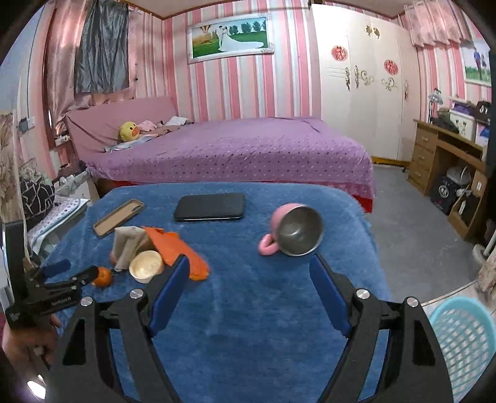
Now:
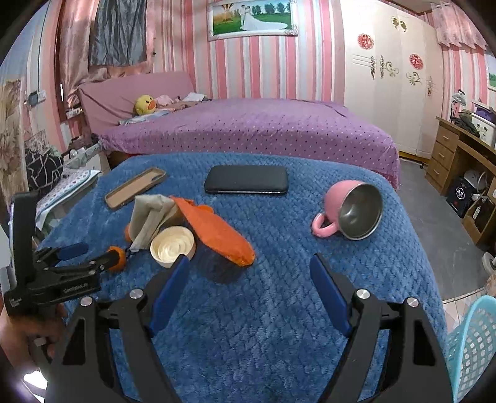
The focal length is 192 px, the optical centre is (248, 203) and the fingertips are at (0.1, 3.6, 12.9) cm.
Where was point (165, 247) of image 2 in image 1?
[140, 267]
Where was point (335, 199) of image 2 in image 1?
[276, 222]
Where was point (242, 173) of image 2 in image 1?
[205, 202]
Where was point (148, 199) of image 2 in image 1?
[125, 230]
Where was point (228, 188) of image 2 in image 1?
[193, 216]
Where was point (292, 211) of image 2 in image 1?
[244, 233]
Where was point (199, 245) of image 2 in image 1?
[166, 264]
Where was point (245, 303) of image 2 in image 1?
[198, 309]
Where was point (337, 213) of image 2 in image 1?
[276, 234]
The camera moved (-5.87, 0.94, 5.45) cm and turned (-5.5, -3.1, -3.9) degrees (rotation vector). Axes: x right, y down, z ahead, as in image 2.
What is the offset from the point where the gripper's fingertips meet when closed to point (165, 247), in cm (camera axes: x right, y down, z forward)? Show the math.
Same point in image 1: (140, 267)
Lens distortion: too large to triangulate
Depth by eye ≈ 23.1 cm
Right of the camera ≈ -11.0 cm
Down from the camera ≈ 5.8 cm
Offset = (right, down, depth) - fingertips = (-11.0, 5.8, 23.1) - (0.1, 3.6, 12.9) = (-11.1, 2.2, 10.2) cm
Between the fingers? no
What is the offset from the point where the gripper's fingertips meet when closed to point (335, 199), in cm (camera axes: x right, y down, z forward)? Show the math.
Same point in image 1: (276, 222)
Lens distortion: too large to triangulate
Depth by eye ≈ 23.0 cm
Right of the camera ≈ 11.3 cm
Down from the camera ≈ -0.5 cm
Offset = (right, down, depth) - fingertips = (11.3, -0.5, 23.0) - (0.1, 3.6, 12.9) = (11.2, -4.1, 10.1) cm
Between the fingers? no
